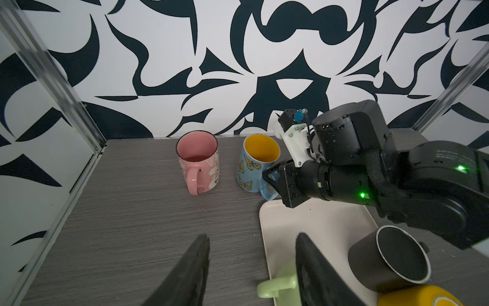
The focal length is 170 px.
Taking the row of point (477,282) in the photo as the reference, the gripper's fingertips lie above it.
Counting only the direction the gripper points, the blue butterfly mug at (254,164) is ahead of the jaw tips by 24 centimeters.
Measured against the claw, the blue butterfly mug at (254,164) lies right.
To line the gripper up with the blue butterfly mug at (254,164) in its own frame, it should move 1 centimeter to the right and 10 centimeters down.
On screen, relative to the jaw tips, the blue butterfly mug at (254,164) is higher.
